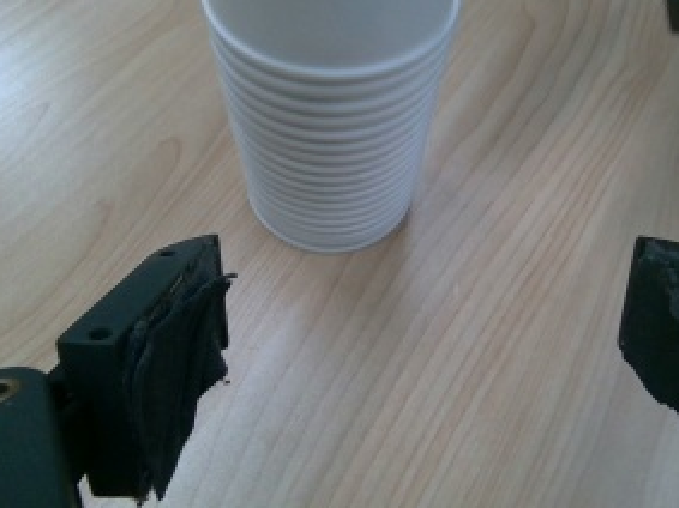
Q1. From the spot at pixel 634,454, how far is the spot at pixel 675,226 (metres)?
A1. 0.105 m

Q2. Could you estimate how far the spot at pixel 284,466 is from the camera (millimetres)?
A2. 176 mm

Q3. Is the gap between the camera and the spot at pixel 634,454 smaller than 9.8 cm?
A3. no

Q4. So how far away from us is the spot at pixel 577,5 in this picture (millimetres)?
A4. 291 mm

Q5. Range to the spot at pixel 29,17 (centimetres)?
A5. 27.9 cm

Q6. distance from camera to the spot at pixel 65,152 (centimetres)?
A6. 23.8 cm

